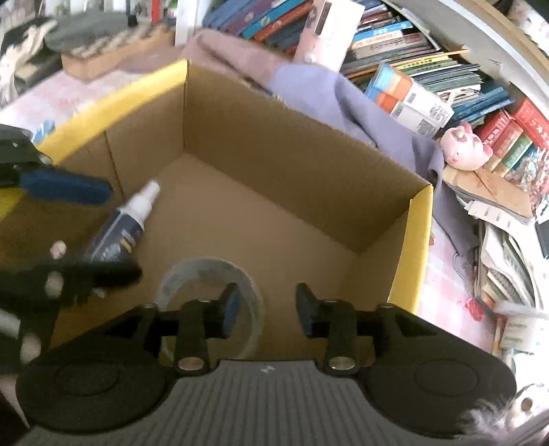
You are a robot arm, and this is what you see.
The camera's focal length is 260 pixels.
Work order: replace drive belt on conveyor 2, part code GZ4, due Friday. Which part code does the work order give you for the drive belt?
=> GZ4
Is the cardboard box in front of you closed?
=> No, it's open.
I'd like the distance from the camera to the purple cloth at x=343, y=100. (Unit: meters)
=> 0.356
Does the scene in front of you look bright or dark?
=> Bright
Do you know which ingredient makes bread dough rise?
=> Yeast
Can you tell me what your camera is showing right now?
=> Your black gripper is over an open cardboard box holding a small tube-like item and a clear round object, with books, cloth and other clutter around it.
